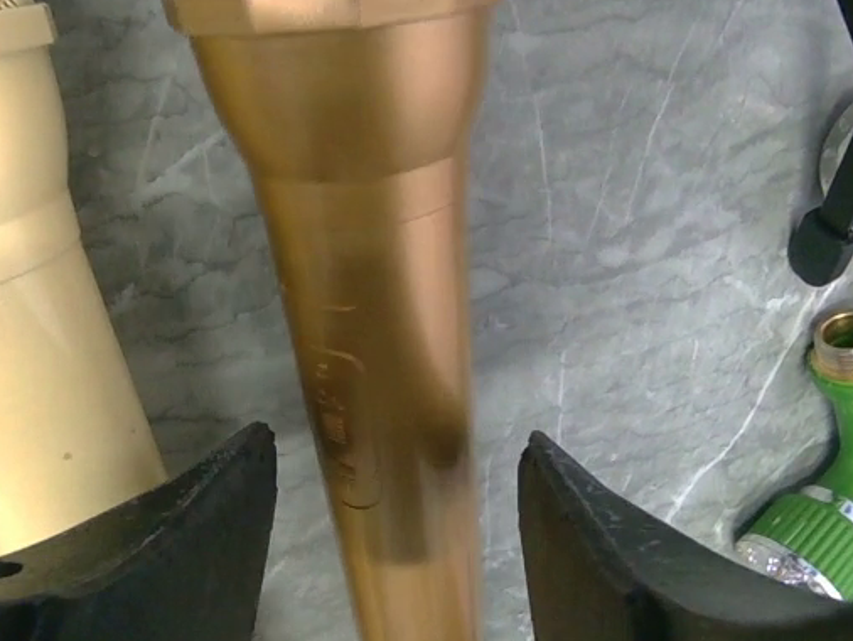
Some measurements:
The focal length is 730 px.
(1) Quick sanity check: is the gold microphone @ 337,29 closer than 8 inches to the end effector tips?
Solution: Yes
